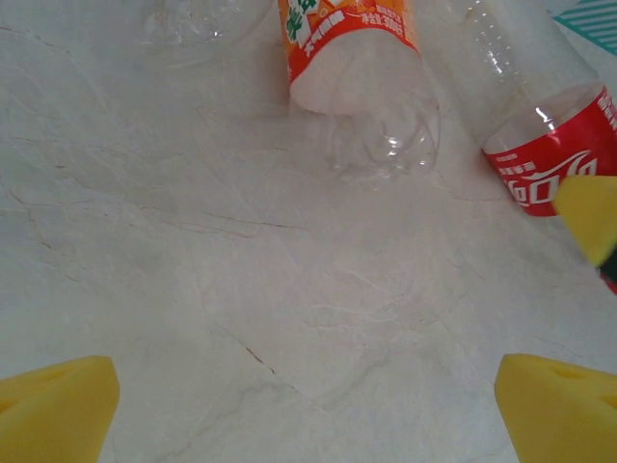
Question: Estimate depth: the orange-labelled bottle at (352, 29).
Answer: 13.8 centimeters.

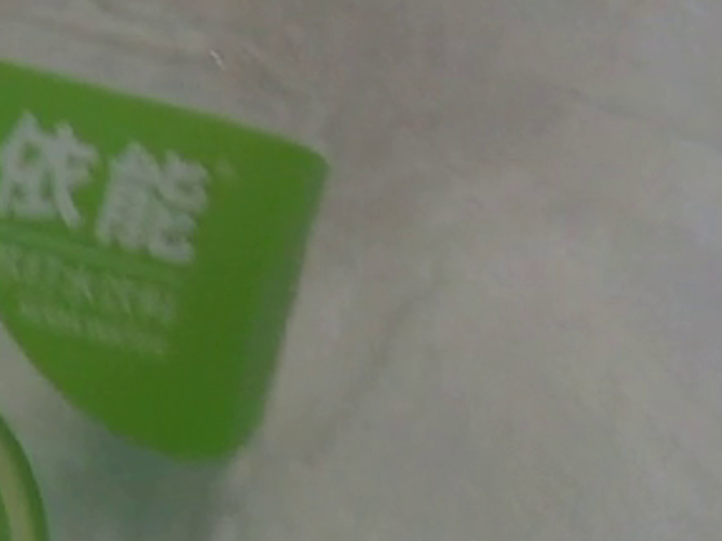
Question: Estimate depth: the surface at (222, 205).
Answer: 11.7 centimeters.

